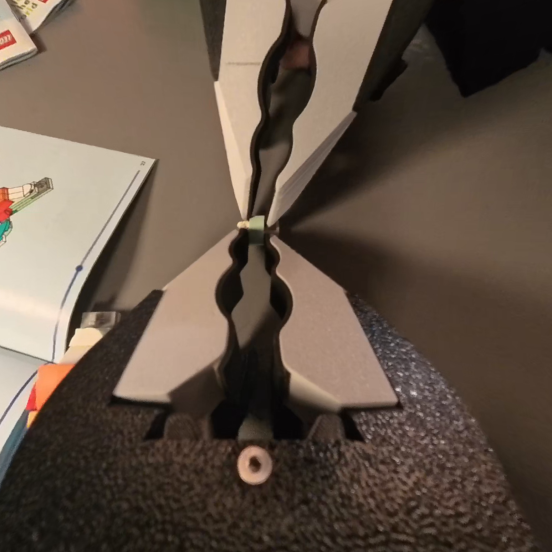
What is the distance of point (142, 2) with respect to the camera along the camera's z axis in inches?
8.15

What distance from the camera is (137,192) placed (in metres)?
0.157

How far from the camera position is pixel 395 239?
0.162 m

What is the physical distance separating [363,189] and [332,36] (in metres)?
0.079

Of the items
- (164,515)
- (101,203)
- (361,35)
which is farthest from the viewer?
(101,203)

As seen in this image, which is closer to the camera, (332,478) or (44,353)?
(332,478)

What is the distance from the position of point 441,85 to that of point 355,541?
0.247 m

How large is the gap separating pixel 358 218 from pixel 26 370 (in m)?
0.182

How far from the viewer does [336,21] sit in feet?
0.358

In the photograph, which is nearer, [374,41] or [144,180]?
[374,41]

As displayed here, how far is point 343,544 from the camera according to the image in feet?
0.145

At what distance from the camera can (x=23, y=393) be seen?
0.383 ft

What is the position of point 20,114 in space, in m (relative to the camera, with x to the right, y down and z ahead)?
(-0.168, -0.107, 0.170)

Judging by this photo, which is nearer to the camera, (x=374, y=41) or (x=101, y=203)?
(x=374, y=41)

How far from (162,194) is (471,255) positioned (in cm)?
17.4

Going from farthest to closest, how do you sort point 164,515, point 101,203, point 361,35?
1. point 101,203
2. point 361,35
3. point 164,515

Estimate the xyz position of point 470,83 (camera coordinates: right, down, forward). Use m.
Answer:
(0.124, -0.126, 0.192)

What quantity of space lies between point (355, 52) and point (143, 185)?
125 mm

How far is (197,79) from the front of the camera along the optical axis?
0.188 meters

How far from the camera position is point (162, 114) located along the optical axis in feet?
0.581

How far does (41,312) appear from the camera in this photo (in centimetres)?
12.7

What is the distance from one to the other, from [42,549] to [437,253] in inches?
6.99

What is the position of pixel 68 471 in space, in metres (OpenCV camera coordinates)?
(-0.038, 0.035, 0.050)
